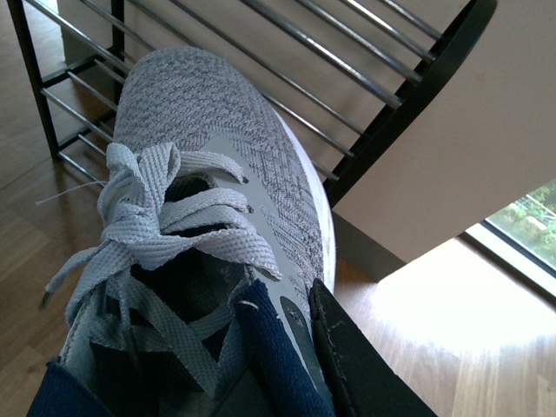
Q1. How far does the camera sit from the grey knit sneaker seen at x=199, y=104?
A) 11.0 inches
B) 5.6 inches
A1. B) 5.6 inches

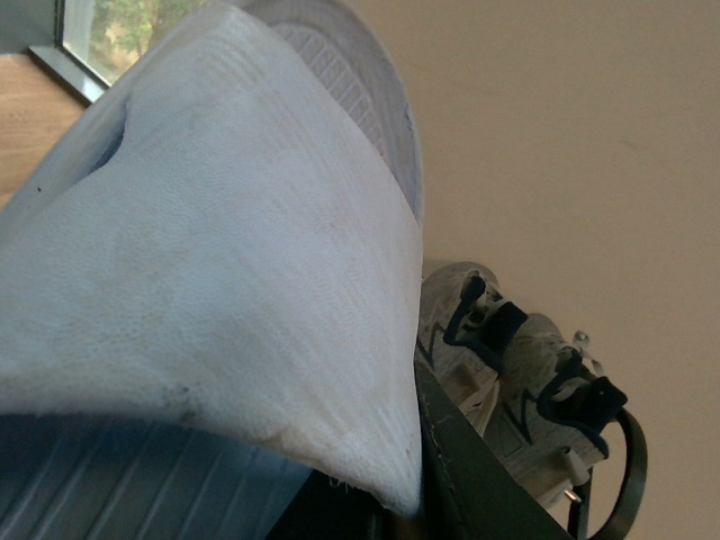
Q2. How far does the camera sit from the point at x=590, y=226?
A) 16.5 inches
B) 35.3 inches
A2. A) 16.5 inches

